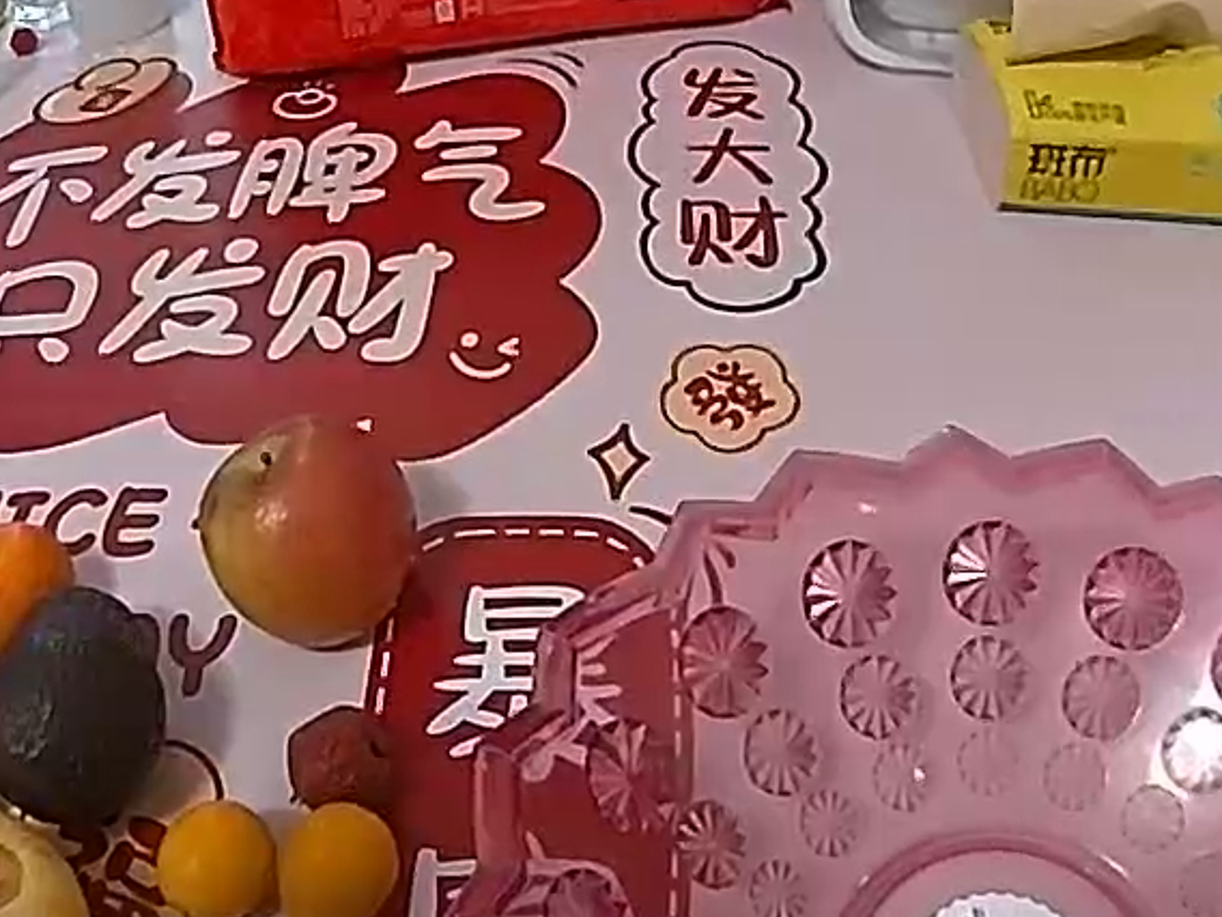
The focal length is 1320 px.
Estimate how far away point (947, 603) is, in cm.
36.8
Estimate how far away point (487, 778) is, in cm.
30.0
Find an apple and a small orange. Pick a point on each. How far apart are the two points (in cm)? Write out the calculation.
Apple: pixel (304, 522), depth ≈ 37.5 cm
Small orange: pixel (7, 569), depth ≈ 39.0 cm
Offset in the image plane ≈ 10.4 cm
Depth offset = 39.0 - 37.5 = 1.5 cm
Distance = sqrt(offset in the image plane^2 + depth offset^2) = sqrt(10.4^2 + 1.5^2) = 10.5 cm
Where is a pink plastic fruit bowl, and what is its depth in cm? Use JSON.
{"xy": [949, 726], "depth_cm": 36.7}
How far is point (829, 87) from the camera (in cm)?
60.6
